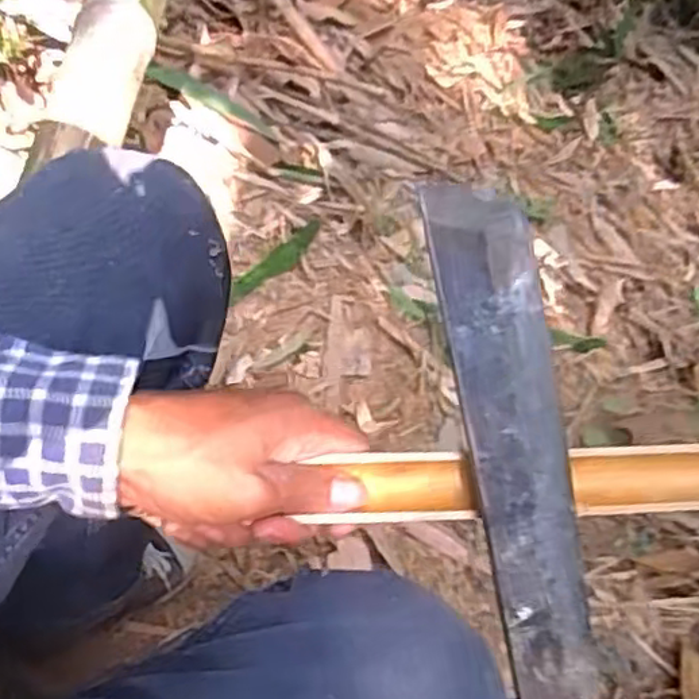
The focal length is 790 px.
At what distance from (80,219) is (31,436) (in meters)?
0.13

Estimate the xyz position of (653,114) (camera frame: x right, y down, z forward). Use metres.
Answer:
(0.889, -0.681, 2.703)

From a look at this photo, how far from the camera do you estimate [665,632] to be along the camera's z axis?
1036 mm

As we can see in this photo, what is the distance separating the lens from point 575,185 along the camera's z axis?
2.33m

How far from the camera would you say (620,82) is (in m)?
2.73

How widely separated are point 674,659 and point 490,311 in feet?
2.77

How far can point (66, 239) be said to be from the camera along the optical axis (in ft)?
1.26

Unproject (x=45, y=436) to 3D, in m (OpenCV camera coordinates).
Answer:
(-0.121, 0.035, 0.296)

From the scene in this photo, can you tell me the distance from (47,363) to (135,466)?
0.06 meters

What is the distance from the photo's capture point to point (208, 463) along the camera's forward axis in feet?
1.00

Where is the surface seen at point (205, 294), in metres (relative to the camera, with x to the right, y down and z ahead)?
(-0.078, -0.026, 0.416)

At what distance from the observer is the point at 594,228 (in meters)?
2.21

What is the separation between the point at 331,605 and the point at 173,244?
0.632 ft

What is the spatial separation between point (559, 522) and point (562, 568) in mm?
21

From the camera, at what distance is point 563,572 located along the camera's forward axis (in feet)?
1.16

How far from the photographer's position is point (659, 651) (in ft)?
3.30

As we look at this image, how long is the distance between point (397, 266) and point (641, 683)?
2.976 ft

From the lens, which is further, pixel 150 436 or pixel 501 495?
pixel 501 495

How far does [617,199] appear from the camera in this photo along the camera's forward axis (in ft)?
7.49
